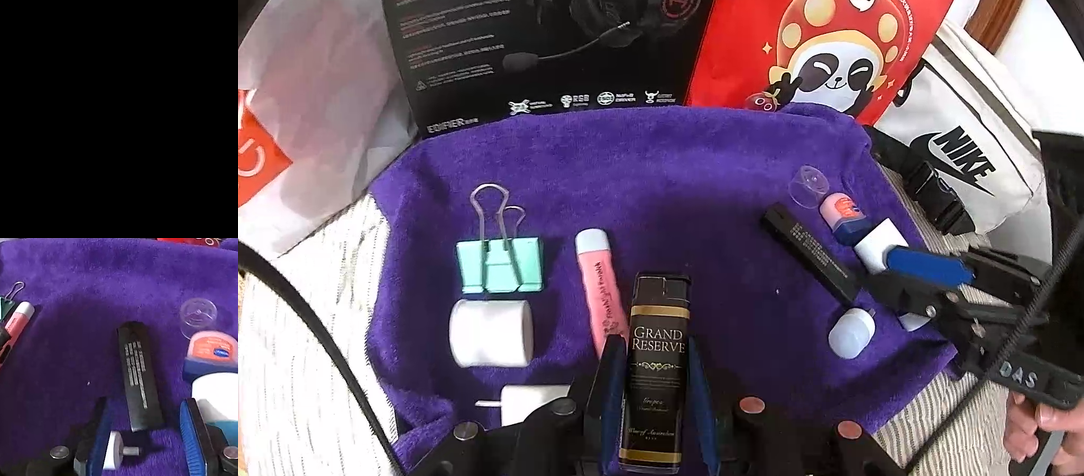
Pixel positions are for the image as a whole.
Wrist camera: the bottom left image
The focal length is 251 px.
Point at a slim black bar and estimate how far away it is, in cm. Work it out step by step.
Pixel: (139, 374)
Endpoints: (123, 379), (153, 374)
Size in pixels = sqrt((153 - 123)^2 + (379 - 374)^2) = 30 px
True size ≈ 2.0 cm
Depth = focal length * true size / size in pixels = 251 * 2.0 / 30 = 16.7 cm
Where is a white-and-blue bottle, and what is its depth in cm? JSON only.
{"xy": [223, 398], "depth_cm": 11.9}
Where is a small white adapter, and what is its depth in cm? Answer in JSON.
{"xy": [117, 449], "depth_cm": 13.0}
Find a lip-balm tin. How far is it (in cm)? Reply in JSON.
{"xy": [212, 347], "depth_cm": 15.1}
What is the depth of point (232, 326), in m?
0.179
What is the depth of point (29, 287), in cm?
24.8
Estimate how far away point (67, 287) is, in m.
0.233
